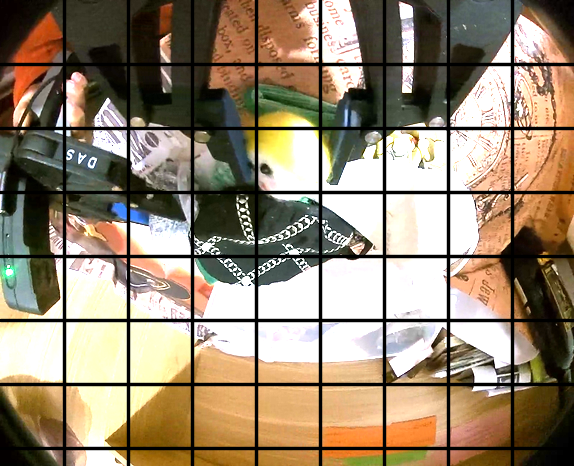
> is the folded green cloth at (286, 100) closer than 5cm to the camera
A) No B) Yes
A
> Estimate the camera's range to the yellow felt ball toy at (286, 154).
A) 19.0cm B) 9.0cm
B
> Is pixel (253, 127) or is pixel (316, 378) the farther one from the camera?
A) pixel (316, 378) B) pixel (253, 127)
A
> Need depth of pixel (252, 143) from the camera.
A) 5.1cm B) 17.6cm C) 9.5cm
C
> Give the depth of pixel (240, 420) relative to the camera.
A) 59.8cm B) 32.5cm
B
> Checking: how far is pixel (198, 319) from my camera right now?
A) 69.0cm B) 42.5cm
B
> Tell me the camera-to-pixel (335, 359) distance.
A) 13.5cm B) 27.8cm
B
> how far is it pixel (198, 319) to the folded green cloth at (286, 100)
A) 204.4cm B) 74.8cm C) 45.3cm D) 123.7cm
C
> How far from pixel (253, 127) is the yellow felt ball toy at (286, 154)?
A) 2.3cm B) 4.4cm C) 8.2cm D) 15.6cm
A
